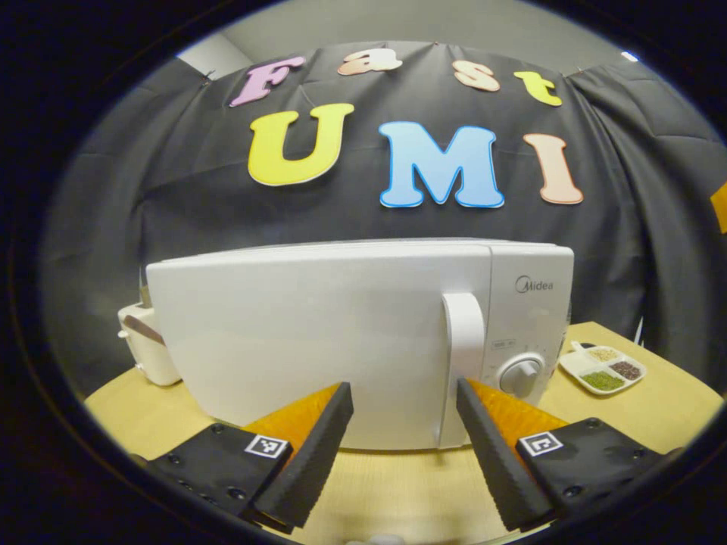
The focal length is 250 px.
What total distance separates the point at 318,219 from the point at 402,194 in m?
0.24

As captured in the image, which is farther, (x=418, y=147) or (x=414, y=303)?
(x=418, y=147)

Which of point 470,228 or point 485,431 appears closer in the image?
point 485,431

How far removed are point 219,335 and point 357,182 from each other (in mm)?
571

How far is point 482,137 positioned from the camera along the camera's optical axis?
574mm

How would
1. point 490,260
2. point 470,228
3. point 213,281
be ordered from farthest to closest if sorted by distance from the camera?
point 470,228 > point 213,281 > point 490,260

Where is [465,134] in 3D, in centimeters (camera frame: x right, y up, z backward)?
(29.1, 48.8, -58.2)

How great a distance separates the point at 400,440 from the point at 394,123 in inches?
32.46

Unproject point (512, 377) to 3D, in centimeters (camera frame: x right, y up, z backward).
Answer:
(11.8, -9.9, -15.3)

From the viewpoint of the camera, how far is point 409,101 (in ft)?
1.95

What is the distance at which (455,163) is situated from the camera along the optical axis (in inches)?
23.41

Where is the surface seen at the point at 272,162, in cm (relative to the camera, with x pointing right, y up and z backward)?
(-28.6, 36.9, -62.2)

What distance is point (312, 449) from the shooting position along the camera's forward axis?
0.240ft

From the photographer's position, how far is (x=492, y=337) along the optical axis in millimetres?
152

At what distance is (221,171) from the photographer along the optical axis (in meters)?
0.62

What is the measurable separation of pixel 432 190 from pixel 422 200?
44mm

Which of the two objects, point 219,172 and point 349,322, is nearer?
point 349,322

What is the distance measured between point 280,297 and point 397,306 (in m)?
0.08

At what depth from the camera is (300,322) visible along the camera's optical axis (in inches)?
6.56

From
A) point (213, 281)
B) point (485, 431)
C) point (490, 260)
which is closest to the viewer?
point (485, 431)

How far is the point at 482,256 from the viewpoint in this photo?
144 mm

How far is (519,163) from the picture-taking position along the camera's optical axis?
556 mm

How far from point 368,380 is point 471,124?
82.0 centimetres
